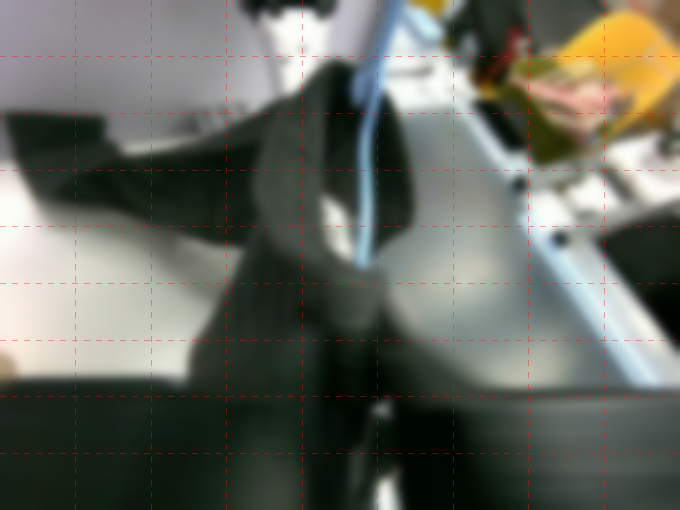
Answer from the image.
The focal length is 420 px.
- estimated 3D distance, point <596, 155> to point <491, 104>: 247mm
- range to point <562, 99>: 1345mm
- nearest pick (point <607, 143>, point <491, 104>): point <491, 104>
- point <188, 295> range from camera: 507mm
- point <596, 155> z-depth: 870mm
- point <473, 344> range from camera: 585mm
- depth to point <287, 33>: 395mm
